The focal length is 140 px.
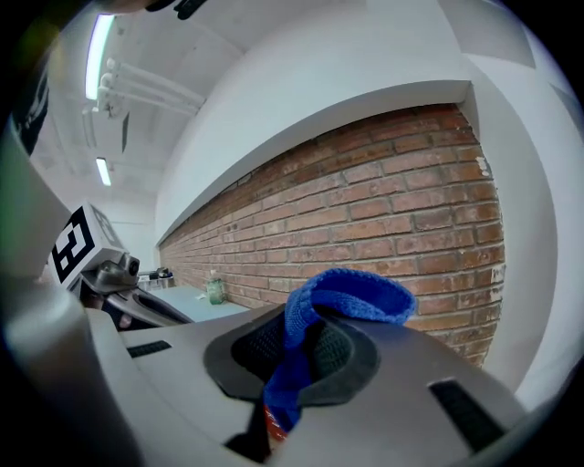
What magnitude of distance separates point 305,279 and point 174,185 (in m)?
1.80

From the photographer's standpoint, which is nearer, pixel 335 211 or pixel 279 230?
pixel 335 211

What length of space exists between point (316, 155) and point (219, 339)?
56.2 centimetres

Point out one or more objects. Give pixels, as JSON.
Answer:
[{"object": "cloth", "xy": [342, 296]}]

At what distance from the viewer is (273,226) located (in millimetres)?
578

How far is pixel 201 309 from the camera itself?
24.55 inches

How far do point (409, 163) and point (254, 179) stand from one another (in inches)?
25.54

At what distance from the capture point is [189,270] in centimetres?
121.6

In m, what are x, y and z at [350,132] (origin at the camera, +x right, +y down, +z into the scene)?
(0.197, -0.361, 0.400)

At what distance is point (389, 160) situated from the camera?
1.118ft

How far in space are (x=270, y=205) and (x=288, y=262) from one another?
0.26m

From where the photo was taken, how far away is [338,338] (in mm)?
60

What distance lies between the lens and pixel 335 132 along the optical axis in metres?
0.43

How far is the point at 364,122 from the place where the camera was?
0.37 meters

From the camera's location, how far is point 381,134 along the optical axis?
34.4cm

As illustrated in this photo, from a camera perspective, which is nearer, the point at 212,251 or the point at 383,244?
the point at 383,244

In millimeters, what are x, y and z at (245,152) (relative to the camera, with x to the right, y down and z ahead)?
(-197, -329, 484)

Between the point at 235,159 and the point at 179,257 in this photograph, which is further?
the point at 179,257
